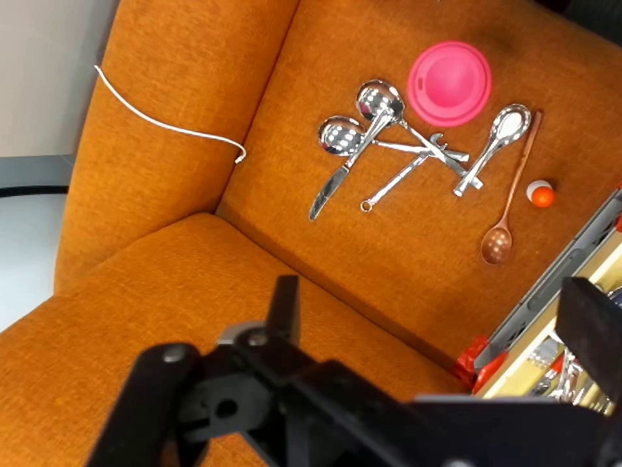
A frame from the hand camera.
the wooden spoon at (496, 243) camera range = 71.7 centimetres.
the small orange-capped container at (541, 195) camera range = 63.0 centimetres.
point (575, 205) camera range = 67.6 centimetres.
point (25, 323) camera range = 69.0 centimetres.
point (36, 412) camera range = 61.4 centimetres.
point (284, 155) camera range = 83.3 centimetres.
